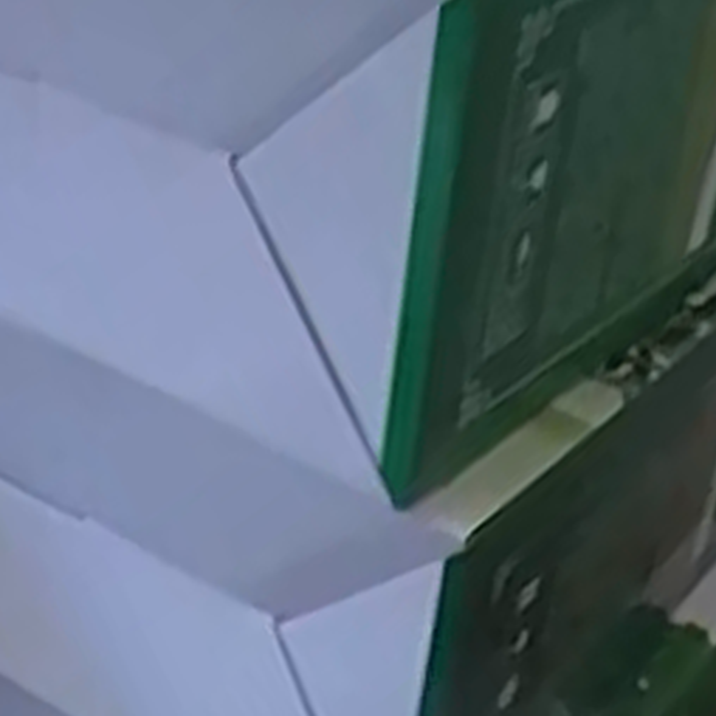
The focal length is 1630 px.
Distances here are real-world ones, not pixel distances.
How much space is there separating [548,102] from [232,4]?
0.471 feet

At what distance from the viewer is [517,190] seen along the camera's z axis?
382 millimetres

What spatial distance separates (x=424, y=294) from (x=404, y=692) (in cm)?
11.6

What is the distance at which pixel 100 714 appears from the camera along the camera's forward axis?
541 millimetres

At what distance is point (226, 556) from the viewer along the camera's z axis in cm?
47.5

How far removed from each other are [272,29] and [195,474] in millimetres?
136

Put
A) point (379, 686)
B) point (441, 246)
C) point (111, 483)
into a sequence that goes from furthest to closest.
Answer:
1. point (111, 483)
2. point (379, 686)
3. point (441, 246)

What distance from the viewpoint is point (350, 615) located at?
0.45 metres

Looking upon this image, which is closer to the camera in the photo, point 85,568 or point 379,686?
point 379,686

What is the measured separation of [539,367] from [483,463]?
0.03 m

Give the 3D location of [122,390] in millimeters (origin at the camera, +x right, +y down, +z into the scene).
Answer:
(-65, 9, 455)

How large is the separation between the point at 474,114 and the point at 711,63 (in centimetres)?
12.8

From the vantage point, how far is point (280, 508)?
0.44m

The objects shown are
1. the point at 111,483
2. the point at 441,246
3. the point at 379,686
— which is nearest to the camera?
the point at 441,246

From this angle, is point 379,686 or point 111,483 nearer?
point 379,686

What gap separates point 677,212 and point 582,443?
81 millimetres

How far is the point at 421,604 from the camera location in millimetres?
421

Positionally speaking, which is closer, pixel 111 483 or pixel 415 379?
pixel 415 379

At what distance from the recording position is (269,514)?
1.459 ft

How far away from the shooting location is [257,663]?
1.598ft

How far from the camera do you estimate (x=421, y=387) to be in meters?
0.39

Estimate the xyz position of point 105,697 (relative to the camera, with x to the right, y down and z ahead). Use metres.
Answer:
(-0.083, 0.111, 0.538)

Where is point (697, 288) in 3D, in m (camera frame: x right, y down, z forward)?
(0.110, -0.022, 0.527)
